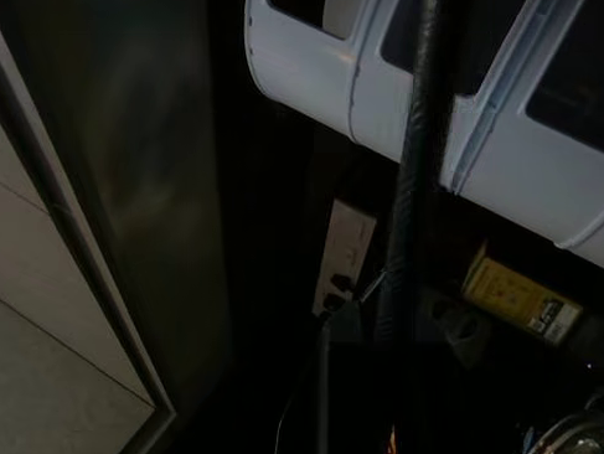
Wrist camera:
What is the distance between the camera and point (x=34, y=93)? Around 375 millimeters.
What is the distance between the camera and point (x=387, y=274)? Around 83 millimeters.
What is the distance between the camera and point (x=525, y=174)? Around 330 millimeters.
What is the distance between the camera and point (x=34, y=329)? Around 892 millimeters.
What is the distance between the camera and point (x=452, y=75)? Around 67 millimeters.
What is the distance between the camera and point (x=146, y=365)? Around 748 millimeters.
